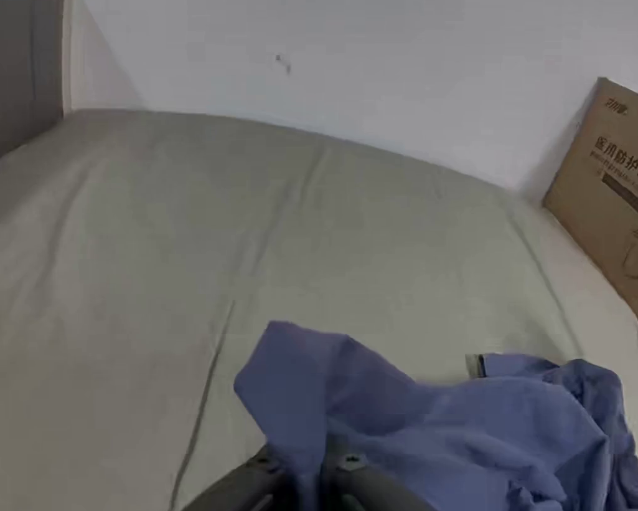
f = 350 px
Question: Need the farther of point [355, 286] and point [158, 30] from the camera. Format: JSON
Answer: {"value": "point [158, 30]"}

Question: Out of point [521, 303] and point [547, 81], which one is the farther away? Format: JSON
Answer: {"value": "point [547, 81]"}

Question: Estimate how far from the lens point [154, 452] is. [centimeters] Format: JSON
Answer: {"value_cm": 20.9}

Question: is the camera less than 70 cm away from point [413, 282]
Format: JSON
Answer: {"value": true}

